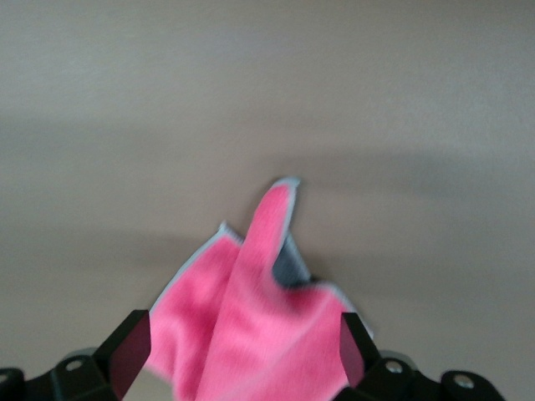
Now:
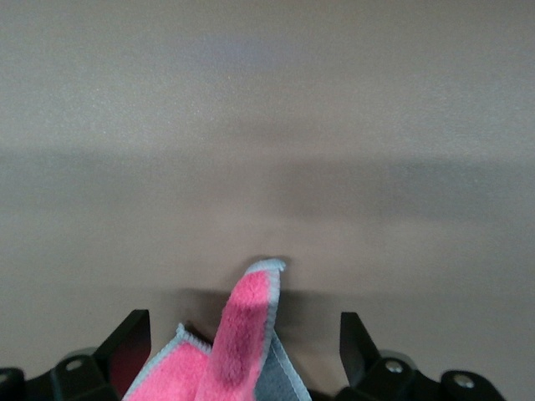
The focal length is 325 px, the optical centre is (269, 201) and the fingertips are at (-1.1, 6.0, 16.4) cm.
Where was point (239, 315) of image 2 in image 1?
[267, 212]
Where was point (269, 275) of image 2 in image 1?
[288, 188]
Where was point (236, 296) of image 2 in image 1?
[265, 202]
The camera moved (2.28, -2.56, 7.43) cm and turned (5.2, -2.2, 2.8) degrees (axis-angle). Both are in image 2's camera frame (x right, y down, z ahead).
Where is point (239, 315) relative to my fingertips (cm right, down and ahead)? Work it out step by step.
Match in image 1: (267, 212)
Lens distortion: small
With the camera's turn undone = (267, 212) rotated by (-5.2, 2.2, -2.8) degrees = (281, 241)
Parallax in y = 241 - 315 = -74 px
Pixels from centre = 241 - 201 = 40 px
Depth = (focal length * move down - pixels from centre * move ahead) / parallax = (325 * (-2.56) - 40 * 7.43) / (-74) = (-832 - 297.2) / (-74) = -1129.2 / (-74) = 15.3 cm
Right of the camera = (x - centre x) * depth / focal length = (239 - 269) * 15.3 / 325 = -1.4 cm
Down from the camera = (y - centre y) * depth / focal length = (315 - 201) * 15.3 / 325 = 5.4 cm
Offset = (right, down, depth) - fingertips = (-1.4, 5.4, 15.3) - (-1.1, 6.0, 16.4) = (-0.3, -0.6, -1.1) cm
If I closed now, would that point be between the fingertips? yes
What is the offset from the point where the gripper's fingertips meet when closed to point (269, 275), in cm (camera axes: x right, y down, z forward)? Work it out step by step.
Match in image 1: (288, 188)
Lens distortion: small
With the camera's turn undone = (288, 188) rotated by (-5.2, 2.2, -2.8) degrees = (301, 216)
Parallax in y = 216 - 275 = -59 px
Pixels from centre = 216 - 201 = 15 px
Depth = (focal length * move down - pixels from centre * move ahead) / parallax = (325 * (-2.56) - 15 * 7.43) / (-59) = (-832 - 111.45) / (-59) = -943.45 / (-59) = 16.0 cm
Right of the camera = (x - centre x) * depth / focal length = (269 - 269) * 16.0 / 325 = 0.0 cm
Down from the camera = (y - centre y) * depth / focal length = (275 - 201) * 16.0 / 325 = 3.6 cm
Offset = (right, down, depth) - fingertips = (0.0, 3.6, 16.0) - (-1.1, 6.0, 16.4) = (1.1, -2.4, -0.4) cm
If I closed now, would that point be between the fingertips? no
